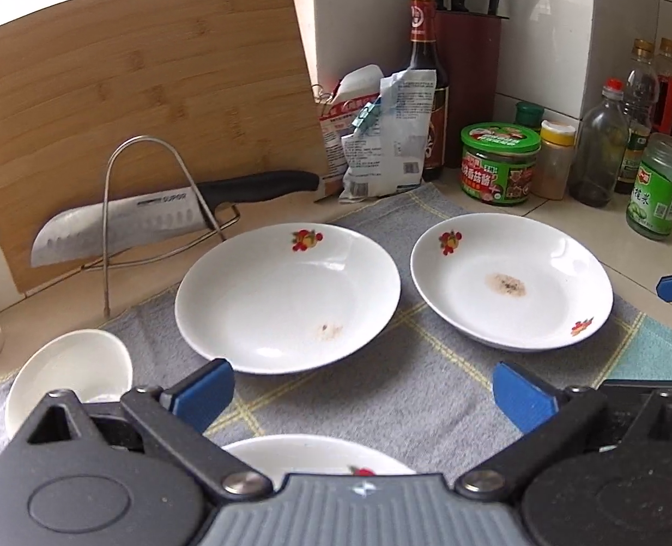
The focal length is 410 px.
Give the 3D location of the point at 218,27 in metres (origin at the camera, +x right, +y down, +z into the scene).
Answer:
(-0.122, -0.245, 0.342)

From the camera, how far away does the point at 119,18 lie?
0.287 meters

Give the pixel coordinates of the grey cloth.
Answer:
(423, 391)

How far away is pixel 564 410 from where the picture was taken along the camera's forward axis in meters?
0.082

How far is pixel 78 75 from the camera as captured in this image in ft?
0.931

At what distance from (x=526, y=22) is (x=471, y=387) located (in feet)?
1.640

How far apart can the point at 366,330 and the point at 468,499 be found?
23.9cm

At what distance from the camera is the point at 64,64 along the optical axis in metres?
0.272

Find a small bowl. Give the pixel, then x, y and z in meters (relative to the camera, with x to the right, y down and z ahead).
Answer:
[72, 372], at (-0.200, 0.075, 0.253)

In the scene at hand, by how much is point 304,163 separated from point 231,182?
93 mm

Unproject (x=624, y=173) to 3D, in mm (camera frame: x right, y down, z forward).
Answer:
(423, -148, 474)

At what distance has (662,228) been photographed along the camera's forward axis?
38.4cm

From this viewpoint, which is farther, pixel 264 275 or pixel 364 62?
pixel 364 62

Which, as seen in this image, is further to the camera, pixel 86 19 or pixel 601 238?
pixel 601 238

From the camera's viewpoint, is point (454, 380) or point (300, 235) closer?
point (454, 380)

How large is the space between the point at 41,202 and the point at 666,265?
66.1 cm

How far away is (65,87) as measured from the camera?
280 millimetres

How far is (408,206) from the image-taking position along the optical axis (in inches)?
18.53

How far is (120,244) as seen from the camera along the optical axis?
340 mm
